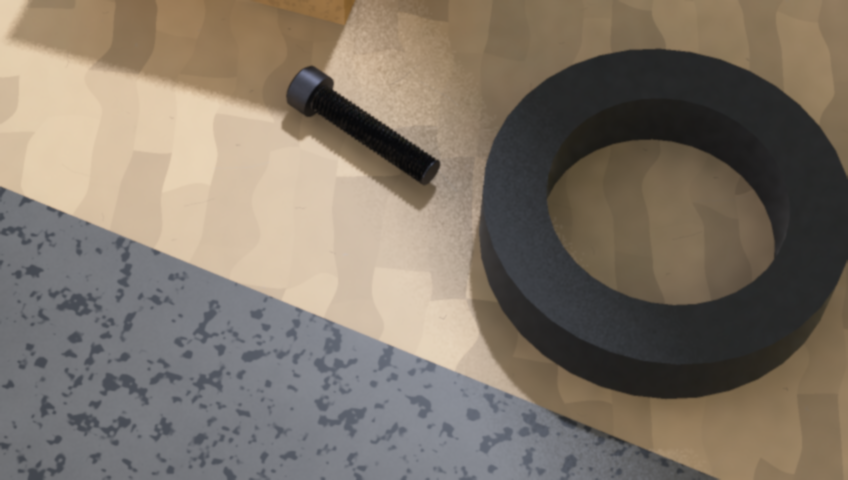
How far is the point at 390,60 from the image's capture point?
593mm

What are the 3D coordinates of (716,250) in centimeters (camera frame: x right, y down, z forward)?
(9.5, 0.3, 55.8)

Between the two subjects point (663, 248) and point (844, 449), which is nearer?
point (844, 449)

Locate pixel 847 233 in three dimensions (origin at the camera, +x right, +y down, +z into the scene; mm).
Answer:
(131, -2, 534)

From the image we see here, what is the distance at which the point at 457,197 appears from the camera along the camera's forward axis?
1.856ft

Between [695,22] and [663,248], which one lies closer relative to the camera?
[663,248]

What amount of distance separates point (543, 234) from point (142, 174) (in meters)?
0.136

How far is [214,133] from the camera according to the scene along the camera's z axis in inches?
22.70

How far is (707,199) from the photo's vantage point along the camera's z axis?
0.567 meters

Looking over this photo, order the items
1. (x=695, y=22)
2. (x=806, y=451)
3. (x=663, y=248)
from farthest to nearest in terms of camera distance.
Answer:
(x=695, y=22) > (x=663, y=248) > (x=806, y=451)

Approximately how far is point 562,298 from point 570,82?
0.080 metres

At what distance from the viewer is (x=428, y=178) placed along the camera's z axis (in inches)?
22.09

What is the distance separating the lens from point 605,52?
59.7 cm

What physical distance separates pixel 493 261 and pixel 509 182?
0.085ft

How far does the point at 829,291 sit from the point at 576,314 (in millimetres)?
78

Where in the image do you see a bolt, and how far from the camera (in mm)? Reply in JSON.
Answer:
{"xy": [358, 124], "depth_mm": 566}

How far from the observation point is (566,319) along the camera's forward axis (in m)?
0.516

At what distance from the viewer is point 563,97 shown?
558mm
